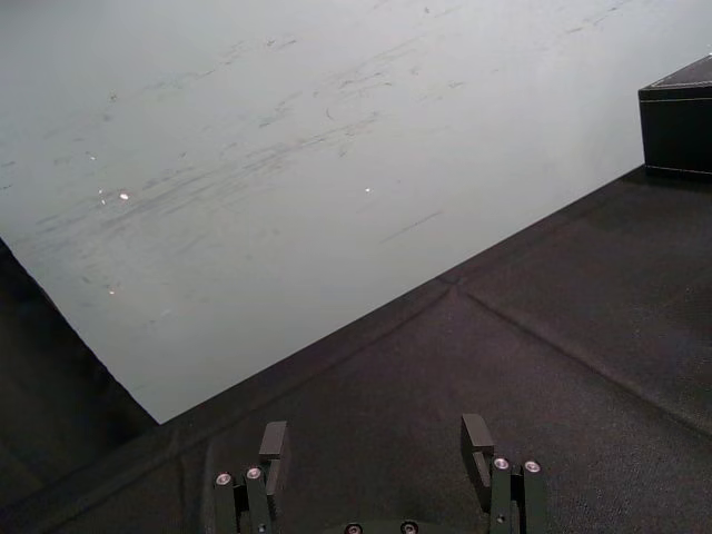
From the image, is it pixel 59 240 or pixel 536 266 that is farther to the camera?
pixel 59 240

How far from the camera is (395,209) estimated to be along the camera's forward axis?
67.6 centimetres

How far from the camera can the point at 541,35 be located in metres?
0.657

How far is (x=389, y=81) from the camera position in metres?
0.630

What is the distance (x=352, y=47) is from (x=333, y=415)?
491mm

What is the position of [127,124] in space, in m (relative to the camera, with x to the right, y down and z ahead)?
(-0.314, -0.194, 0.592)

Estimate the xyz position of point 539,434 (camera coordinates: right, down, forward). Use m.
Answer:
(0.122, 0.114, 0.299)

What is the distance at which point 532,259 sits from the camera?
500 millimetres

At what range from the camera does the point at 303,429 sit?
1.321 feet

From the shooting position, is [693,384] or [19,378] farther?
[19,378]

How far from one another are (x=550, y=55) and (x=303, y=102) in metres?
0.386

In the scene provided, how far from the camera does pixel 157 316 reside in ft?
2.122

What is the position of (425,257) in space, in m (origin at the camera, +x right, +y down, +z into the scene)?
(0.105, -0.015, 0.707)

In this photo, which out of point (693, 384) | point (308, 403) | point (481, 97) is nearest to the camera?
point (693, 384)

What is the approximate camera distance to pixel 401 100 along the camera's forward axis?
637 mm

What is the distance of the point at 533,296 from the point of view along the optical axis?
1.447ft

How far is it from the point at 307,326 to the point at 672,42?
0.751 metres

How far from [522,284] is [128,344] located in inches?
21.75

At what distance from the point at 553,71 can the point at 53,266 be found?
2.593ft

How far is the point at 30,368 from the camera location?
0.549 metres

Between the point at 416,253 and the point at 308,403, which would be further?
the point at 416,253

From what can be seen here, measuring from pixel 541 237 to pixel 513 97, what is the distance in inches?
10.37

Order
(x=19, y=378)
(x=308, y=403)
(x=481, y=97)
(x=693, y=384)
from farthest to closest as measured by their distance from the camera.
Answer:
(x=481, y=97)
(x=19, y=378)
(x=308, y=403)
(x=693, y=384)
